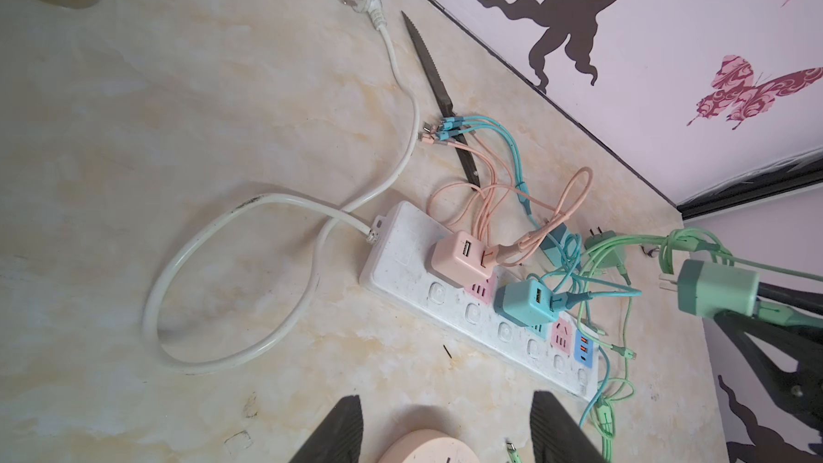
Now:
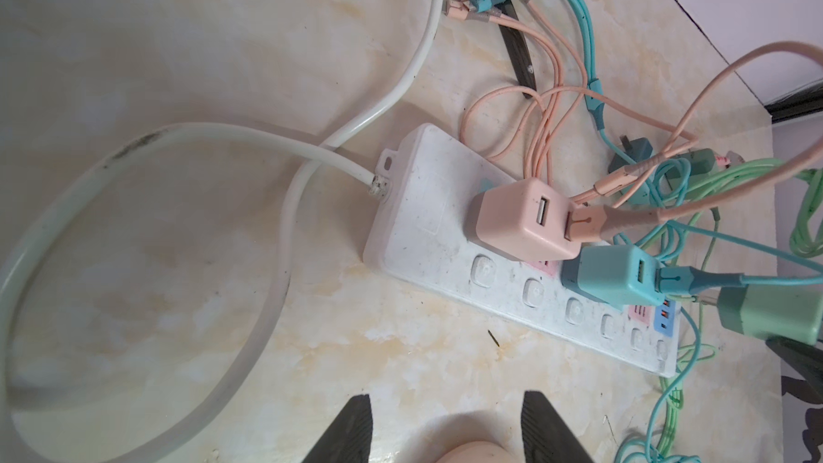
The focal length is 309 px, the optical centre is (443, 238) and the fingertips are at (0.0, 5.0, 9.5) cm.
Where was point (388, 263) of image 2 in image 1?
[375, 279]
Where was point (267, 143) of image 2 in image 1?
[310, 207]
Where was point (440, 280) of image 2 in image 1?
[408, 294]
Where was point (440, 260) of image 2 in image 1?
[408, 281]
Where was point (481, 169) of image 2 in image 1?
[437, 229]
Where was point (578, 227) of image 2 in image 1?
[487, 257]
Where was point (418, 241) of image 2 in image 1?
[395, 268]
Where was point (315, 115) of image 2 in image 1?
[338, 193]
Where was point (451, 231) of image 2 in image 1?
[416, 264]
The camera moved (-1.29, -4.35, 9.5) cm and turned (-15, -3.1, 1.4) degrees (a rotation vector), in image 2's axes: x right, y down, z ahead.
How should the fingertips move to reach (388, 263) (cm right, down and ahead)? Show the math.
In image 1: (375, 279)
Lens distortion: small
Without the rotation = (375, 279) rotated by (15, 3.1, -1.4) degrees = (392, 199)
Parallax in y = 199 - 263 = -64 px
Pixels from centre = 199 - 238 = -39 px
Depth = (focal length × move down - pixels from centre × move ahead) / parallax = (309 × (-4.35) - (-39) × 9.5) / (-64) = (-1344.15 - (-370.5)) / (-64) = -973.65 / (-64) = 15.2 cm
Right of the camera = (x - centre x) × depth / focal length = (388 - 443) × 15.2 / 309 = -2.7 cm
Down from the camera = (y - centre y) × depth / focal length = (263 - 238) × 15.2 / 309 = 1.2 cm
Offset = (right, down, depth) - fingertips = (-2.7, 1.2, 15.2) - (0.0, 5.0, 9.5) = (-2.7, -3.8, 5.7) cm
Between the fingers? no
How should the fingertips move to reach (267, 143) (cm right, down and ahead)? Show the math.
In image 1: (310, 207)
Lens distortion: small
Without the rotation = (310, 207) rotated by (15, 3.1, -1.4) degrees = (320, 126)
Parallax in x = 320 - 267 = 53 px
Pixels from centre = 320 - 443 = -123 px
Depth = (focal length × move right - pixels from centre × move ahead) / parallax = (309 × (-1.29) - (-123) × 9.5) / 53 = (-398.61 - (-1168.5)) / 53 = 769.89 / 53 = 14.5 cm
Right of the camera ≈ -8.2 cm
Down from the camera ≈ -4.2 cm
Offset = (right, down, depth) - fingertips = (-8.2, -4.2, 14.5) - (0.0, 5.0, 9.5) = (-8.2, -9.2, 5.0) cm
Between the fingers? no
